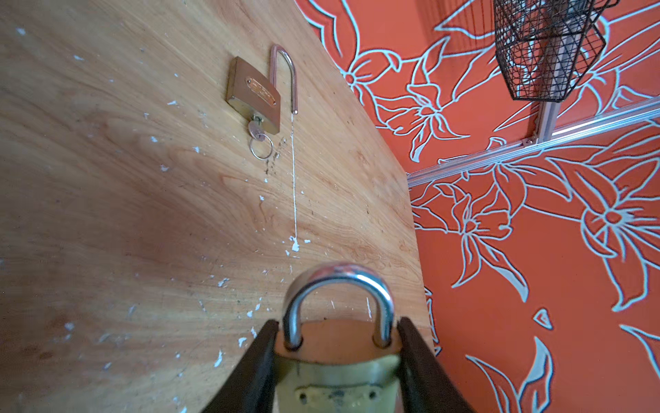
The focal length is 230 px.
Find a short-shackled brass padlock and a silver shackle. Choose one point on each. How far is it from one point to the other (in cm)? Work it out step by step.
Short-shackled brass padlock: pixel (338, 363), depth ~ 7.0 cm
Silver shackle: pixel (331, 273), depth ~ 7.5 cm
Offset across the image ~ 2.4 cm
Depth offset = 7.5 - 7.0 = 0.5 cm
Straight-line distance = sqrt(offset across the image**2 + depth offset**2) = sqrt(2.4**2 + 0.5**2) = 2.5 cm
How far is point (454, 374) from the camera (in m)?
0.621
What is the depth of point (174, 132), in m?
0.160
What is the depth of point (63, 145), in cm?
11.3
